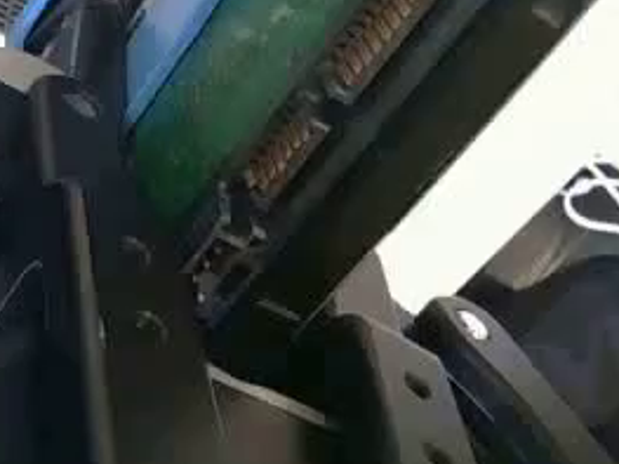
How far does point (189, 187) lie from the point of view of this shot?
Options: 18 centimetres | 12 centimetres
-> 12 centimetres
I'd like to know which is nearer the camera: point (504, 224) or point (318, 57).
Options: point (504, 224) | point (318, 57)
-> point (318, 57)
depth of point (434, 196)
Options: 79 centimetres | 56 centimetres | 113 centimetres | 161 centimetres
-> 56 centimetres
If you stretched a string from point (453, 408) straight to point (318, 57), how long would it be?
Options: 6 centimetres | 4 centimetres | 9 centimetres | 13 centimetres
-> 4 centimetres
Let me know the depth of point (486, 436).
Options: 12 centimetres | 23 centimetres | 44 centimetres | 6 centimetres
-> 12 centimetres
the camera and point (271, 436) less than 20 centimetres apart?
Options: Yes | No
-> Yes
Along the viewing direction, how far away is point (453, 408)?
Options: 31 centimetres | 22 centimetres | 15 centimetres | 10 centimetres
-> 10 centimetres
